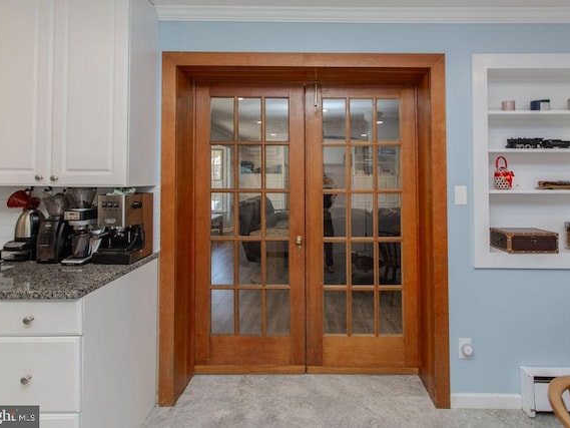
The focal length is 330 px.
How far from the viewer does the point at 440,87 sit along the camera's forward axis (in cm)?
212

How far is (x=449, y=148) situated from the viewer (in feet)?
6.94

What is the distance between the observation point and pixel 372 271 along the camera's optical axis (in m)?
2.44

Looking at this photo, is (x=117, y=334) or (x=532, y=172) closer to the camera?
(x=117, y=334)

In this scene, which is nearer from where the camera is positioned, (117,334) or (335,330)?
(117,334)

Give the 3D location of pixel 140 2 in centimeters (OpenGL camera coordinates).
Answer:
(-84, 124, -196)

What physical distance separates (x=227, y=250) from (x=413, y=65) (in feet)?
5.89

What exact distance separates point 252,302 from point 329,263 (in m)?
0.64

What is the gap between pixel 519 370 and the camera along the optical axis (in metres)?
2.07

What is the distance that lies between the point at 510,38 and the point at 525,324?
1844 millimetres

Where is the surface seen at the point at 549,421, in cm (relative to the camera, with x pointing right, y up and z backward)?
(158, -124, -195)

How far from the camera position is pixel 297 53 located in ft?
7.10

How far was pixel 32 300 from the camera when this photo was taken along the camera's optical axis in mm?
1417

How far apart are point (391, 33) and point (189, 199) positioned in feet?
5.79

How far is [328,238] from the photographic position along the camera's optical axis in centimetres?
245

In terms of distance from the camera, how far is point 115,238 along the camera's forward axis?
6.15ft

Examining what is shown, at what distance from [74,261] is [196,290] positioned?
865 mm

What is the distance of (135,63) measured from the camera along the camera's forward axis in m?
1.90

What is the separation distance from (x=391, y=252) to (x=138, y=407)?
6.19 ft

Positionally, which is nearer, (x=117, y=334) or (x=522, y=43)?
(x=117, y=334)

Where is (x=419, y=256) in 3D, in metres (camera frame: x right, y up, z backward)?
(0.97, -0.30, -2.38)
